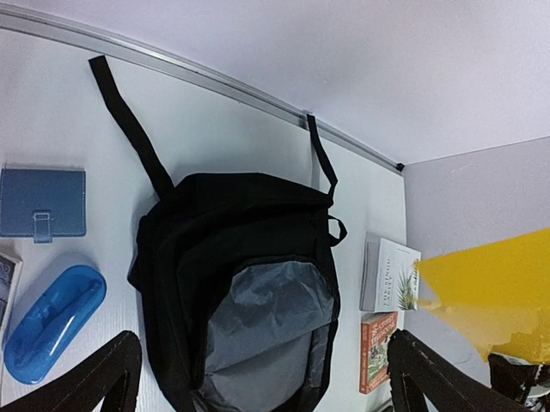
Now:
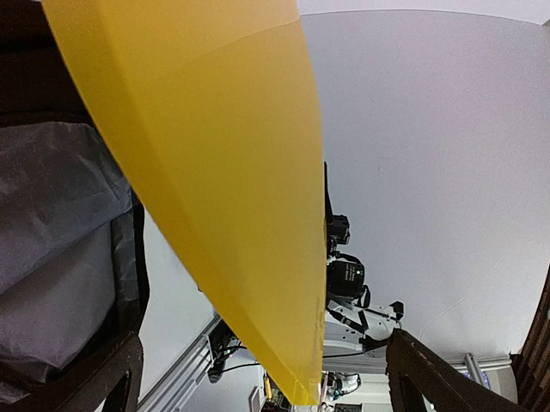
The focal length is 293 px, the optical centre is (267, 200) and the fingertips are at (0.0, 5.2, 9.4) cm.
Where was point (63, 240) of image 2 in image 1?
[284, 338]
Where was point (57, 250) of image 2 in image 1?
[279, 343]
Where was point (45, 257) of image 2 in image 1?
[271, 347]
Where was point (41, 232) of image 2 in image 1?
[274, 330]
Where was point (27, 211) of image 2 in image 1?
[270, 316]
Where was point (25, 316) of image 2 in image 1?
[244, 382]
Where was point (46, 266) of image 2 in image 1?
[268, 353]
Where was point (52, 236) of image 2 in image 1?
[280, 334]
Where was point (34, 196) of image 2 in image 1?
[275, 308]
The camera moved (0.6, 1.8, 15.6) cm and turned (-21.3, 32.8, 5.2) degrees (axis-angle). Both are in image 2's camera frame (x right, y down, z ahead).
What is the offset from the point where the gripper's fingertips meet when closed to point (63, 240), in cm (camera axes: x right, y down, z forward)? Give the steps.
Match in image 1: (284, 338)
Lens distortion: too large to triangulate
Depth by eye ≈ 24.9 cm
Right of the camera ≈ -21.0 cm
Down from the camera ≈ 4.1 cm
Offset = (right, down, depth) − fingertips = (-21.0, 4.1, 24.9) − (0.0, 5.2, 9.4) = (-21.0, -1.1, 15.5) cm
If I closed now, would that point be between the fingertips? no
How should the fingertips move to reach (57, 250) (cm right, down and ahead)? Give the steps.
Match in image 1: (279, 343)
Lens distortion: too large to triangulate
Depth by eye ≈ 24.5 cm
Right of the camera ≈ -21.7 cm
Down from the camera ≈ 5.1 cm
Offset = (right, down, depth) − fingertips = (-21.7, 5.1, 24.5) − (0.0, 5.2, 9.4) = (-21.7, -0.1, 15.1) cm
If I closed now, would that point be between the fingertips? no
